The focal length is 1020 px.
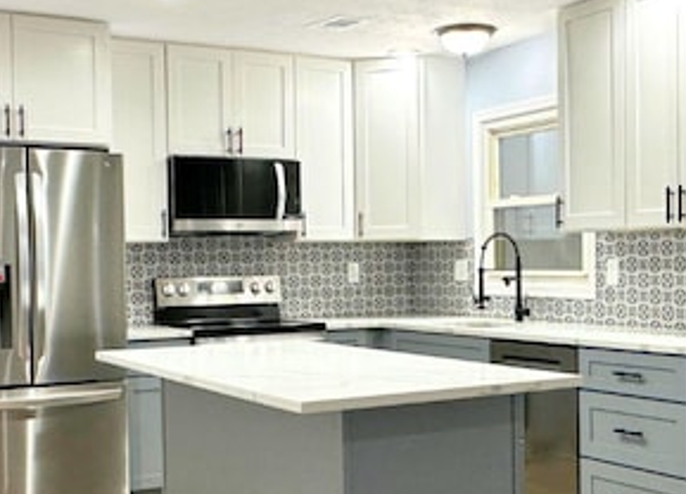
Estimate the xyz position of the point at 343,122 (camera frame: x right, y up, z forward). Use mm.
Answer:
(2, 713, 5921)

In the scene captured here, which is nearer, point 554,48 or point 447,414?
point 447,414

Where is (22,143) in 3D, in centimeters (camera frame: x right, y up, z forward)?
(-149, 48, 482)

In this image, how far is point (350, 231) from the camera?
590cm

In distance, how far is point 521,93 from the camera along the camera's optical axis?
556 cm

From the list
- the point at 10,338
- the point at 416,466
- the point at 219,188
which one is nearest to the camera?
the point at 416,466

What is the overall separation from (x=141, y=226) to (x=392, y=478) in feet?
9.43

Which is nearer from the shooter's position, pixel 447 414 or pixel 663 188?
pixel 447 414

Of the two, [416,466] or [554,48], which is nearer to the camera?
[416,466]

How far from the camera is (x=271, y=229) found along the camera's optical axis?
5553mm

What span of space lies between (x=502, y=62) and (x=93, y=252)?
2.47 meters

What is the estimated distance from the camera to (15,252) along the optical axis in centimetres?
462

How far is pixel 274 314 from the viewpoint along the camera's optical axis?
5866mm

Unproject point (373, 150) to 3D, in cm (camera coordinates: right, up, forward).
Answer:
(18, 55, 592)

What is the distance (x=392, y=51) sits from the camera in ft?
19.0

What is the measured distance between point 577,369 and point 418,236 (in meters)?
1.82

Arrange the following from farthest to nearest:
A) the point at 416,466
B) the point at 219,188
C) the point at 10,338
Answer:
the point at 219,188 → the point at 10,338 → the point at 416,466

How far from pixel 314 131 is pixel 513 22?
51.7 inches

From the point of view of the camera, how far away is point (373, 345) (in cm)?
554

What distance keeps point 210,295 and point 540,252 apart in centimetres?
182

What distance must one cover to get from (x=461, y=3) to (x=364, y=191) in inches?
58.9

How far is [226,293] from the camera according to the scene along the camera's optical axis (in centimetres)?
574

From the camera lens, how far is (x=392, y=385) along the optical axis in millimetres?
2685
